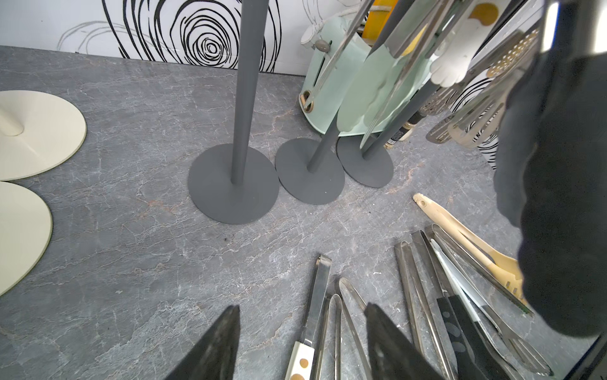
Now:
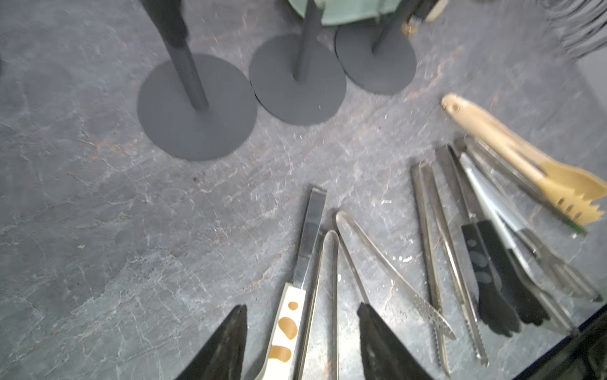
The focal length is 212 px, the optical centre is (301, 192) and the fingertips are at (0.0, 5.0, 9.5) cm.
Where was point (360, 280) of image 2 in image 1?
[360, 343]
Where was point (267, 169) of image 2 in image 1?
[284, 237]
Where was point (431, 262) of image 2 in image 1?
[415, 330]
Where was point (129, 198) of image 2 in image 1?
[169, 251]
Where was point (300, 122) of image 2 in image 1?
[311, 202]
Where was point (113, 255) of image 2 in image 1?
[146, 303]
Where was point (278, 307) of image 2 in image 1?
[289, 364]
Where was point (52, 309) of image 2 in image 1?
[77, 354]
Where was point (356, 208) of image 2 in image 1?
[353, 277]
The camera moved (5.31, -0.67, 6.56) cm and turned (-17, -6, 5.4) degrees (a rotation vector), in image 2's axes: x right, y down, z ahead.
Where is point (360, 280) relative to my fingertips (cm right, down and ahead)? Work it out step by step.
Same point in image 1: (360, 343)
Lens distortion: small
With the camera's turn undone = (360, 343) rotated by (17, 6, -5.4) degrees = (384, 260)
Parallax in x = 384 − 360 = 24 px
Pixels from centre = 384 − 301 = 83 px
Depth = (focal length × move right − pixels from centre × move ahead) ÷ parallax = (212 × 5.31 − 83 × 6.56) ÷ 24 = (1125.72 − 544.48) ÷ 24 = 581.24 ÷ 24 = 24.2 cm
Right of the camera ≈ 6.7 cm
Down from the camera ≈ 9.4 cm
Offset = (right, down, depth) − fingertips = (6.7, 9.4, 24.2) − (0.0, 5.0, 9.5) = (6.7, 4.4, 14.7) cm
If I closed now, would that point be between the fingertips? no
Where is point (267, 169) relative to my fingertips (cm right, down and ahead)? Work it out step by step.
Same point in image 1: (284, 237)
Lens distortion: small
With the camera's turn undone = (284, 237) rotated by (17, 6, -5.4) degrees = (308, 174)
Parallax in x = 308 − 267 = 41 px
Pixels from centre = 308 − 301 = 7 px
Depth = (focal length × move right − pixels from centre × move ahead) ÷ parallax = (212 × 5.31 − 7 × 6.56) ÷ 41 = (1125.72 − 45.92) ÷ 41 = 1079.8 ÷ 41 = 26.3 cm
Right of the camera ≈ -4.1 cm
Down from the camera ≈ -2.6 cm
Offset = (right, down, depth) − fingertips = (-4.1, -2.6, 26.3) − (0.0, 5.0, 9.5) = (-4.1, -7.6, 16.8) cm
If I closed now, would that point be between the fingertips? no
